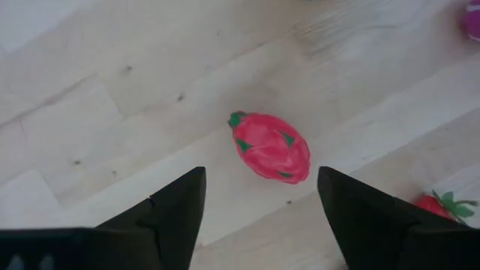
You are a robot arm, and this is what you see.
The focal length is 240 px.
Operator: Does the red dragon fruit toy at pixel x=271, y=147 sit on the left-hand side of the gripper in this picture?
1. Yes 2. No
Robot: 2
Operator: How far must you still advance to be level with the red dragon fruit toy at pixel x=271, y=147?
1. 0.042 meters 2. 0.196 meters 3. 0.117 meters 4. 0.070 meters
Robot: 4
